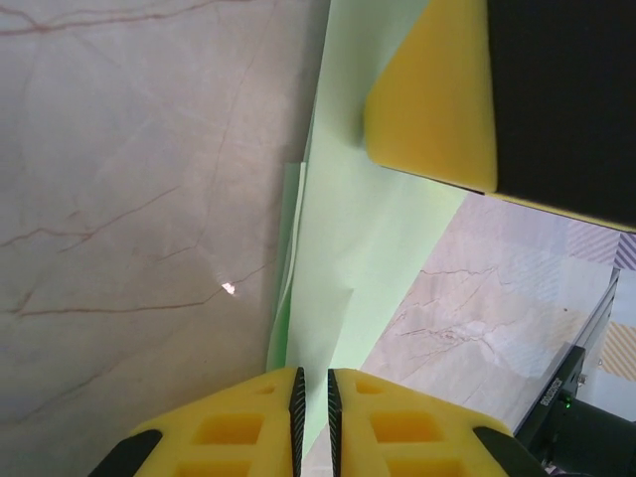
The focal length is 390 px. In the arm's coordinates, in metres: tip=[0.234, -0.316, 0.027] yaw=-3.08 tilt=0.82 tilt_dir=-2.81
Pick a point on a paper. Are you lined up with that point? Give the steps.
Paper: at (358, 249)
Going straight down, the gripper lands at: (285, 369)
Offset right in the picture: about 0.026 m
Offset up in the picture: about 0.026 m
Picture right, in the arm's axes = (cos(yaw), sin(yaw)) = (cos(-3.08), sin(-3.08)) = (-0.998, -0.062)
Picture up, in the arm's axes = (-sin(yaw), cos(yaw)) = (0.062, -0.998)
Move = offset right * picture right + offset up * picture up = 0.026 * (-0.998, -0.062) + 0.026 * (0.062, -0.998) = (-0.024, -0.028) m
Target = tip + move = (0.234, -0.316) + (-0.024, -0.028) = (0.210, -0.344) m
Length of the move = sqrt((-0.024)^2 + (-0.028)^2) = 0.037 m
Lined up (within 0.02 m)? 0.037 >= 0.02, so no
